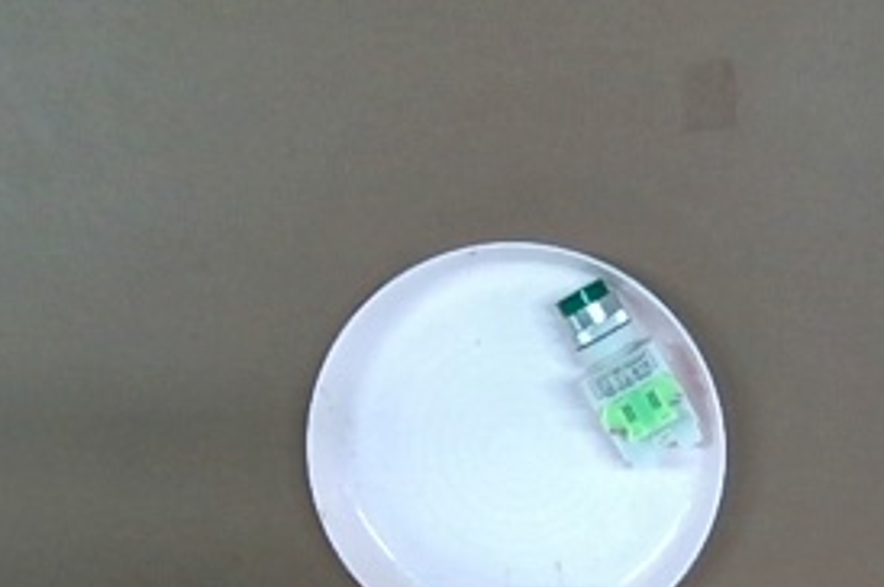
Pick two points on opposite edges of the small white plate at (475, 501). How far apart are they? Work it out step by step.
Real size ≈ 18.5 cm
Edges: (308, 448), (724, 448)
Apparent size = 724 − 308 = 416 px
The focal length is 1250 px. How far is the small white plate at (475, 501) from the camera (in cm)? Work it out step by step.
Distance from the camera = focal length × real size / apparent size = 1250 × 18.5 / 416 = 55.6 cm
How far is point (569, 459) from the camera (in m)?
0.567
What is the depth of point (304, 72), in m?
0.547
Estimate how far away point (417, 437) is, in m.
0.567
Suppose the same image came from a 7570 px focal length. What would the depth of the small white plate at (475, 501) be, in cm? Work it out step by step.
Distance from the camera = focal length × real size / apparent size = 7570 × 18.5 / 416 = 336.6 cm
